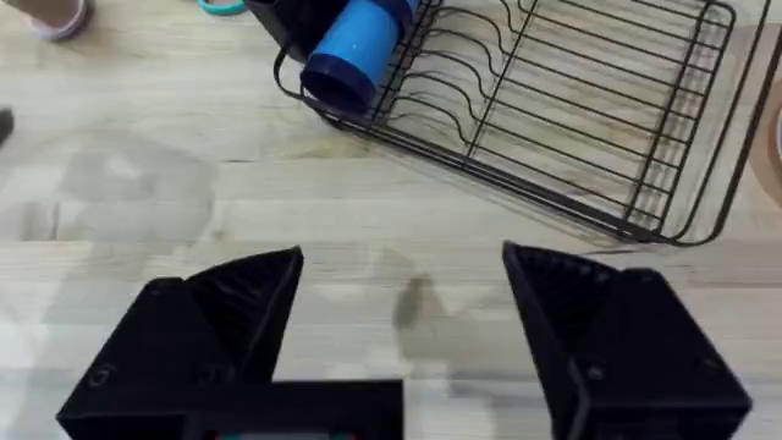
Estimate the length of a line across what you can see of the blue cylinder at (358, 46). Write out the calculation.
Physical size ≈ 6.1 cm
Endpoints: (329, 32), (387, 60)
Size in pixels = √((387 - 329)² + (60 - 32)²) = 64 px
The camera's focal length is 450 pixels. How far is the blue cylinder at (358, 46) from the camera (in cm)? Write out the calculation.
Depth = focal length × physical size / size in pixels = 450 × 6.1 / 64 = 42.9 cm
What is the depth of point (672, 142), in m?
0.453
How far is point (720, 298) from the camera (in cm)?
41.9
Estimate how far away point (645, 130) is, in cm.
46.0
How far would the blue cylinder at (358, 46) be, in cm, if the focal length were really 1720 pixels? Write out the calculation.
Depth = focal length × physical size / size in pixels = 1720 × 6.1 / 64 = 163.9 cm
